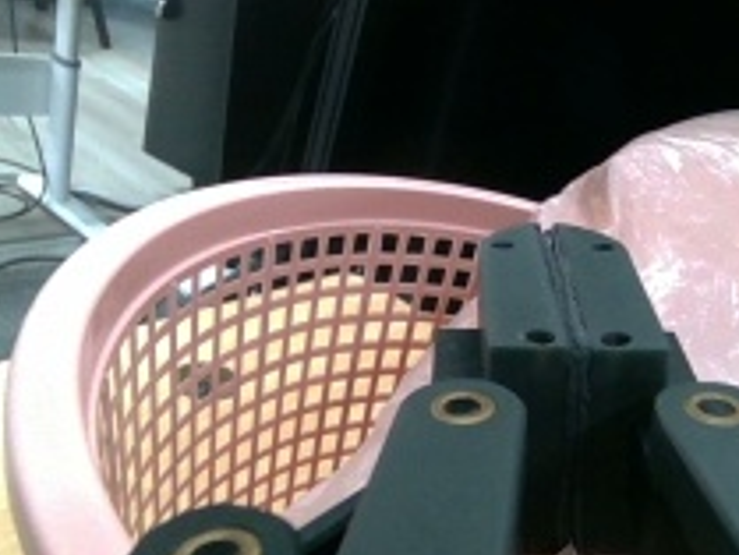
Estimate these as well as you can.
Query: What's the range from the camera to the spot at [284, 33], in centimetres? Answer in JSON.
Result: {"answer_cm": 178.8}
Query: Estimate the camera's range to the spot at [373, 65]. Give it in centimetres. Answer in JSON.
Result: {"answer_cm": 165.7}
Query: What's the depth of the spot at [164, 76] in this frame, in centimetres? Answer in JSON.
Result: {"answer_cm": 219.4}
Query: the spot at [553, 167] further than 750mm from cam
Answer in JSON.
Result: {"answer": true}
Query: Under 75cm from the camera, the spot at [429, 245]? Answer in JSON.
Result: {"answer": true}
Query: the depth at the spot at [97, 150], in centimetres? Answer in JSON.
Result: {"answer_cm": 258.7}
